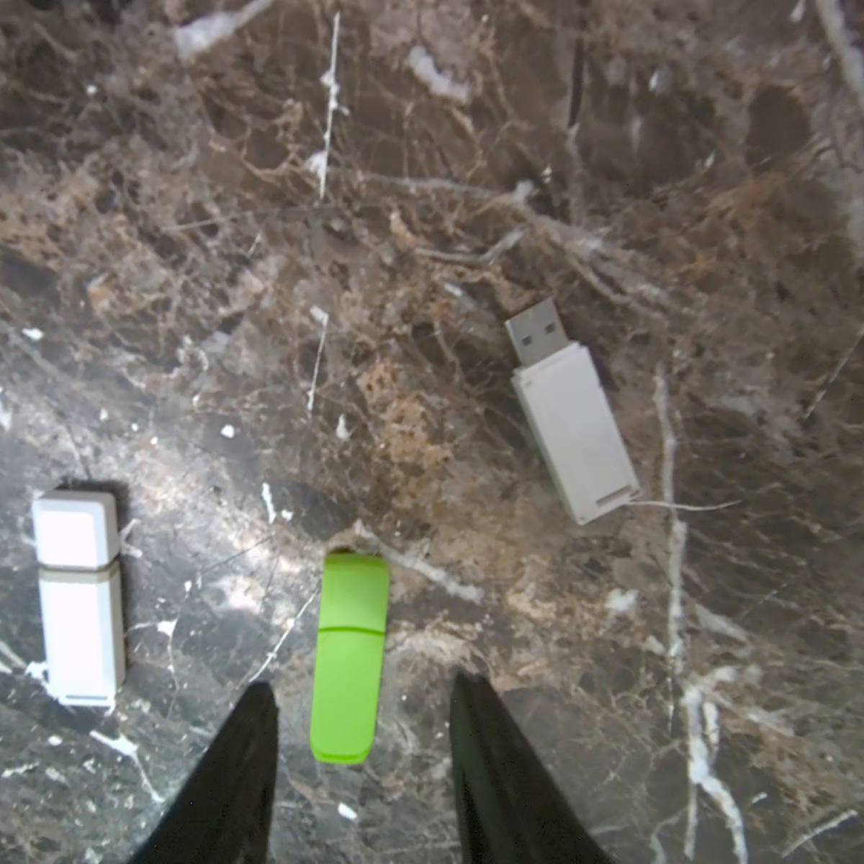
### Need to move the gripper away from the capped drive located at (78,600) — which way sideways should it go?
right

### As the camera sees it, how much left or right, up or down, and forward or back does the green drive located at (350,657) need to travel to get to the capped drive located at (78,600)? Use mm.
70 left / 17 up / 6 back

### Would the open drive located at (572,425) be close enough for the gripper if its fingertips can move just 200 mm? Yes or no?
yes

